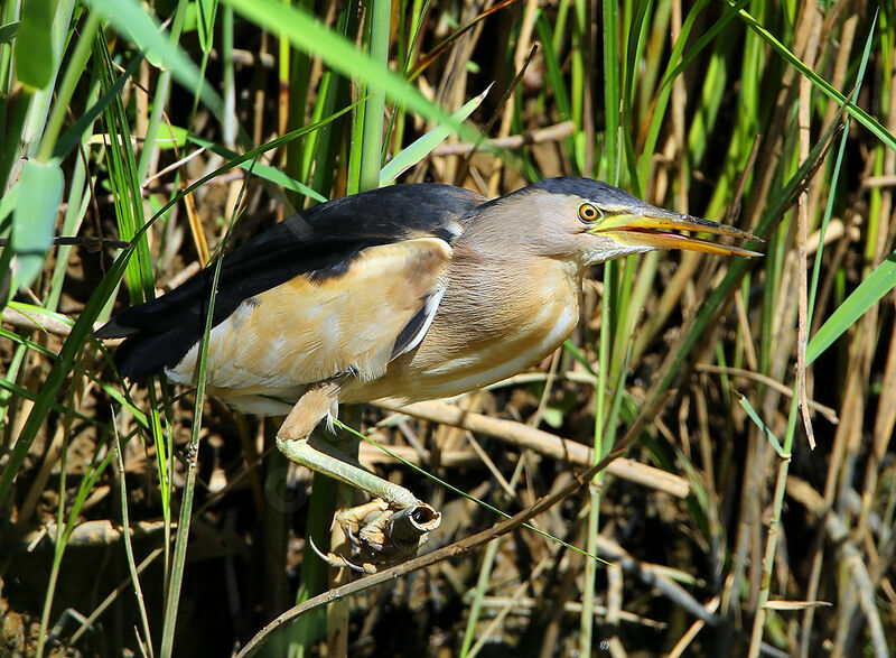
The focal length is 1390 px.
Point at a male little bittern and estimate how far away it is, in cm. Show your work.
Position in the image: (397, 308)
Edge pixels: (128, 376), (750, 237)
Span in pixels = sqrt((750 - 128)**2 + (376 - 237)**2) = 637 px
True span ~ 24.5 cm
Depth = focal length * true span / span in pixels = 1390 * 24.5 / 637 = 53.5 cm
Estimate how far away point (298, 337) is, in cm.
53.1
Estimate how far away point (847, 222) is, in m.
0.641
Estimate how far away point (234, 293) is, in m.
0.536
